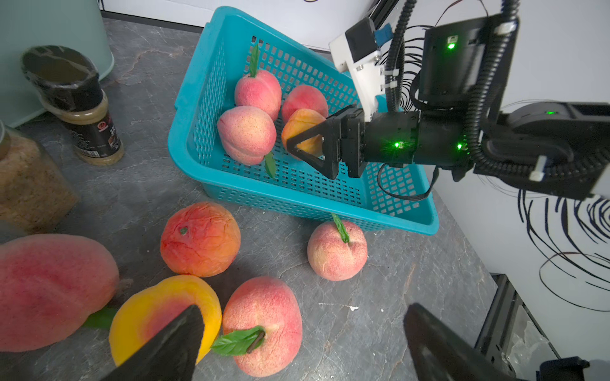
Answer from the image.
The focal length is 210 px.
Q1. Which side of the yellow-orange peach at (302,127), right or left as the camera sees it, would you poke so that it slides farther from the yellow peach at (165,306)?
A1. left

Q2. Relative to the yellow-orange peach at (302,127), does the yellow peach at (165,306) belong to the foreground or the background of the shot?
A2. the foreground

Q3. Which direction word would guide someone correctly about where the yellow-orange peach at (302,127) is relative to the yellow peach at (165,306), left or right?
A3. right

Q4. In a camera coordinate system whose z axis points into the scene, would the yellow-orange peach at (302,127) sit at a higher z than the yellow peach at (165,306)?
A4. yes

